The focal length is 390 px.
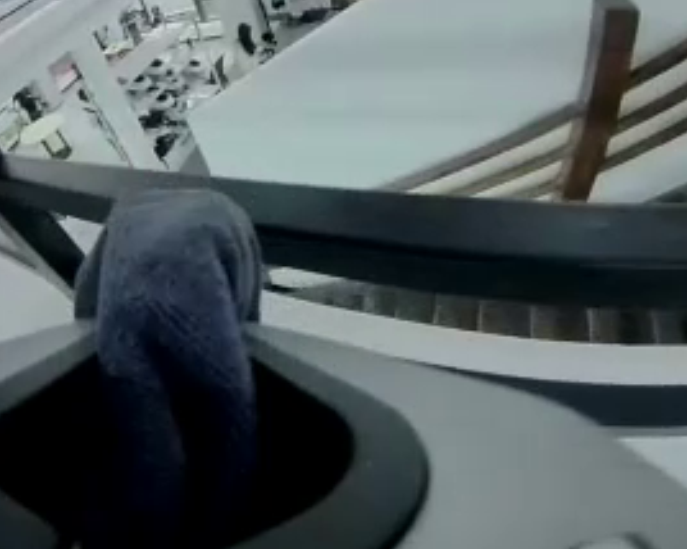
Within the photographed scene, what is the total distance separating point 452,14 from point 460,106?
438 millimetres

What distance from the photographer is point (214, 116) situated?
205.2 centimetres

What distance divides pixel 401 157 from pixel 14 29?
320.6cm

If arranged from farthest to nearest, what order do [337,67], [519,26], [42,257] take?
1. [337,67]
2. [519,26]
3. [42,257]

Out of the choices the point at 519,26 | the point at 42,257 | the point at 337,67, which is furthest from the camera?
the point at 337,67

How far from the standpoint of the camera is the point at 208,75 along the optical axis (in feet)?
16.586

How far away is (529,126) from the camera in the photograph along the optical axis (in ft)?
5.698

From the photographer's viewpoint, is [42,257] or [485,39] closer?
[42,257]

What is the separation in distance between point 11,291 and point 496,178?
6.711 feet

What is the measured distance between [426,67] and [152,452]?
179.9 cm

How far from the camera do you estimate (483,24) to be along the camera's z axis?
4.546 ft

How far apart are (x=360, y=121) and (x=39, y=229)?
1.799m

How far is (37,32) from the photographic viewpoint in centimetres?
204.2

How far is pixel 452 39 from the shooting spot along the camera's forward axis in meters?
1.462

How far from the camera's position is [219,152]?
2.306 meters

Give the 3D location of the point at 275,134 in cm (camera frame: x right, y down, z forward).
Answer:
(-34.8, -76.5, 208.0)

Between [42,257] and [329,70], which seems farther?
[329,70]

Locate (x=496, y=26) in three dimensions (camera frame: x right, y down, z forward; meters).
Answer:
(0.668, -0.886, 1.386)

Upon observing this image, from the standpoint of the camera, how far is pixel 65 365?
0.245 feet

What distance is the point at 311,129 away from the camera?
200.0 cm

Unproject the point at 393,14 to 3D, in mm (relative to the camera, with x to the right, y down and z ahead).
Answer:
(275, -1005, 1406)

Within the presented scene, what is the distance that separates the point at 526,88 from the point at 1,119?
9.414 m
